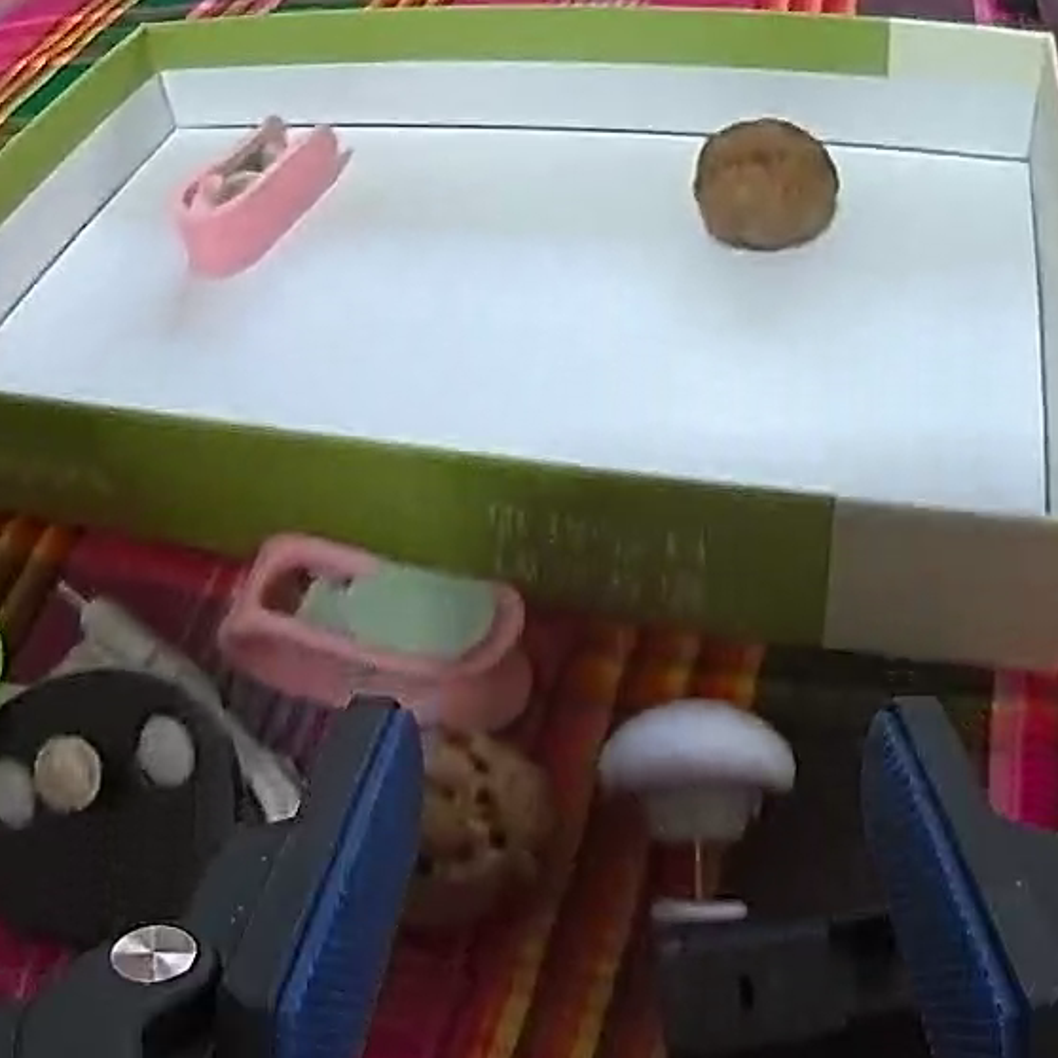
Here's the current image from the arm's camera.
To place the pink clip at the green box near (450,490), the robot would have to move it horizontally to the right in the image.
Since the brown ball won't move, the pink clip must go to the right in the image to meet it.
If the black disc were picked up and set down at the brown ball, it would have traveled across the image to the right.
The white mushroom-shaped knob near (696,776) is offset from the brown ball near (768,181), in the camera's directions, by 2.0 cm left, 9.5 cm down and 9.0 cm back.
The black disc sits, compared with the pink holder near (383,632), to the left in the photo.
